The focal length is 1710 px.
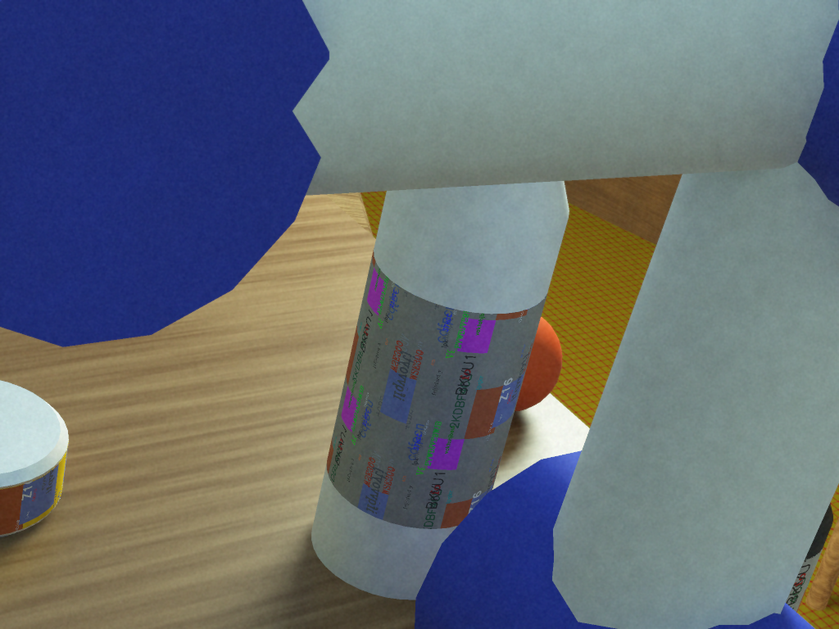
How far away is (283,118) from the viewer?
0.416m

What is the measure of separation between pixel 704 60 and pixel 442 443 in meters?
0.315

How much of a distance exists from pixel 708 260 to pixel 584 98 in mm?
90

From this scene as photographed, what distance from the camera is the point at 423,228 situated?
0.684 metres

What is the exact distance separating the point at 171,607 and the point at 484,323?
7.15 inches

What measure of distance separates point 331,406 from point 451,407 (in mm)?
186

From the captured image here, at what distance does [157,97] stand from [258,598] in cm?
39.4

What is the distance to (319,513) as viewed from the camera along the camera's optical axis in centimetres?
77.7

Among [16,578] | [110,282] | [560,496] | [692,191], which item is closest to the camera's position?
[110,282]

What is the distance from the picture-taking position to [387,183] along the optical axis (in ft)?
1.469

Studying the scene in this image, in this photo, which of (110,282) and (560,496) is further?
(560,496)

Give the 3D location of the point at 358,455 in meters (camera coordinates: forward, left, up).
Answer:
(0.741, 0.026, -0.061)

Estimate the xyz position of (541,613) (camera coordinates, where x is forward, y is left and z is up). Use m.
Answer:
(0.569, -0.041, -0.099)

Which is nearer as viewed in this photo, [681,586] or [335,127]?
[335,127]

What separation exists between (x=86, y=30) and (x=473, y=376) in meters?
0.362

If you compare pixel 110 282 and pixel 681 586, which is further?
pixel 681 586

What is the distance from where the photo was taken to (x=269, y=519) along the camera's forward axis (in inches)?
31.35

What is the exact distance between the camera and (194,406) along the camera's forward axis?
865mm

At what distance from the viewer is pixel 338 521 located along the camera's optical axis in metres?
0.761

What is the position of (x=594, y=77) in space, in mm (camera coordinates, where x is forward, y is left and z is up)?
(434, -44, 60)

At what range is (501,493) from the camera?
1.970 feet

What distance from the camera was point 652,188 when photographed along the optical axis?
3210mm

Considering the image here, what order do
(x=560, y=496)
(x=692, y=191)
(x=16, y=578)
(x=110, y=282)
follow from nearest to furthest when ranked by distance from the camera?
(x=110, y=282) < (x=692, y=191) < (x=560, y=496) < (x=16, y=578)
